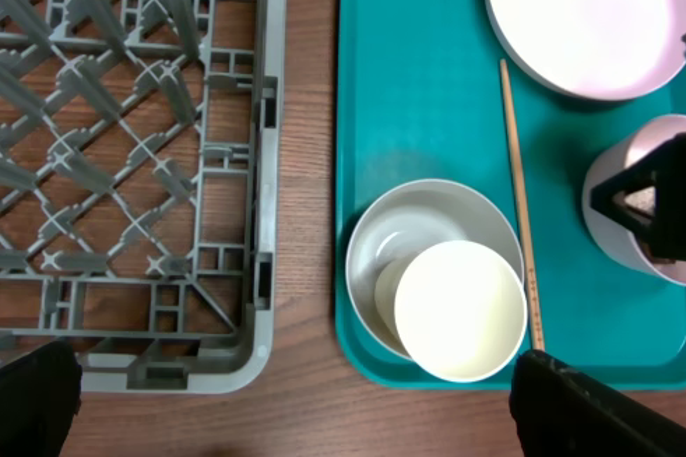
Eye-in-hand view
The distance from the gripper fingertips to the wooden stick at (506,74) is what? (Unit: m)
0.347m
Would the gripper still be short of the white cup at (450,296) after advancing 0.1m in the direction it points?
Yes
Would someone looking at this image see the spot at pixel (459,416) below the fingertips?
Yes
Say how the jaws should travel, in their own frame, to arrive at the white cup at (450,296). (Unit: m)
0.085m to the right, 0.082m down, 0.132m forward
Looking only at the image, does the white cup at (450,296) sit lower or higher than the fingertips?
Higher
